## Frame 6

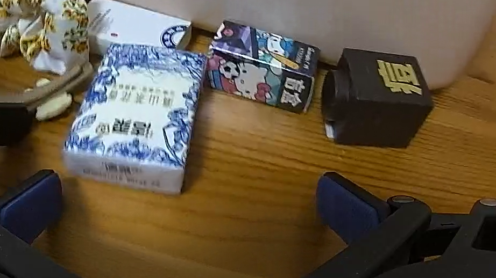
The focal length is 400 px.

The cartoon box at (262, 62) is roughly 3.3 cm across.
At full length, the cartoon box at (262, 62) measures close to 4.9 cm.
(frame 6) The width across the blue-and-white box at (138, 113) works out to 4.7 cm.
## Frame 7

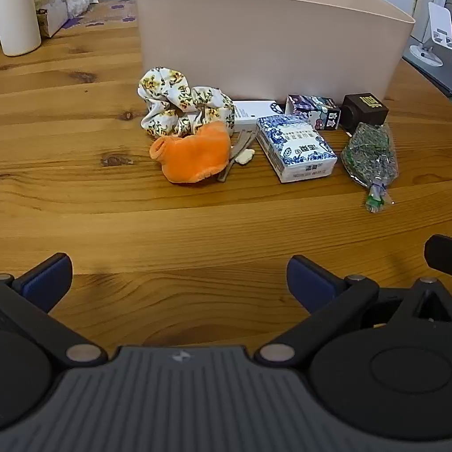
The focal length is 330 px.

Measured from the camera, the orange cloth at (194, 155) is 22.9 cm away.
